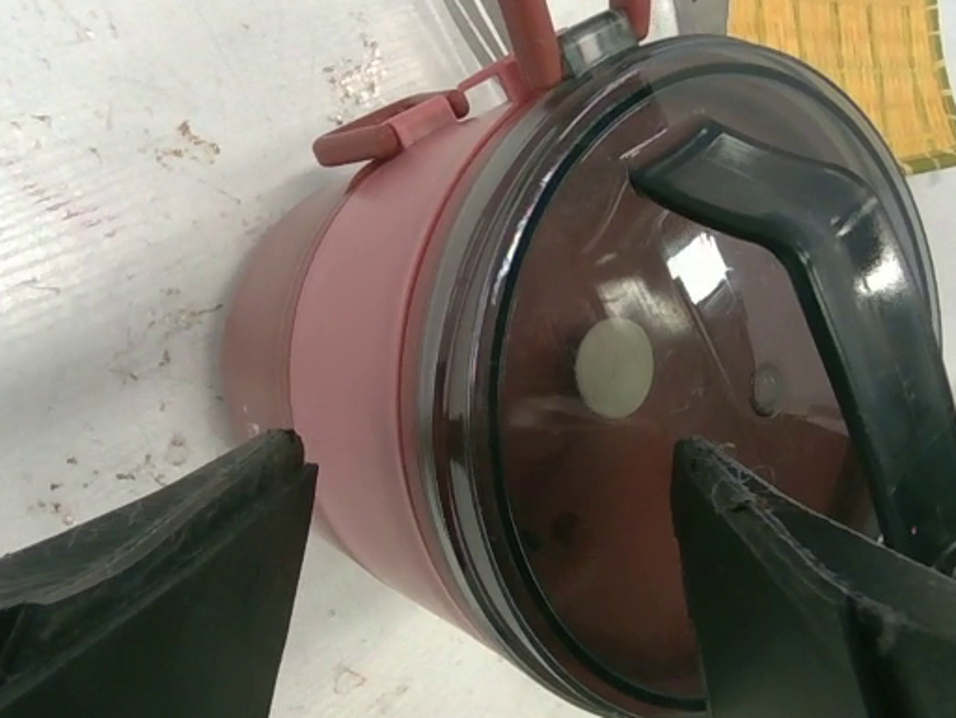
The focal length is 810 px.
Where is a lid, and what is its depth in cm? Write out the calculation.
Location: (625, 342)
Edge pixels: (563, 665), (771, 52)
Size in pixels = √((771 − 563)² + (665 − 52)²) = 647 px
True size ≈ 12.7 cm
Depth = focal length × true size ÷ size in pixels = 810 × 12.7 ÷ 647 = 15.9 cm
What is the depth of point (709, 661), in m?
0.120
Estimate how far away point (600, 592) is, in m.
0.153
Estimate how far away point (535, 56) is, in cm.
14.1
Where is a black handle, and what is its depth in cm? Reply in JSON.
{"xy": [757, 193], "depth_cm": 13.3}
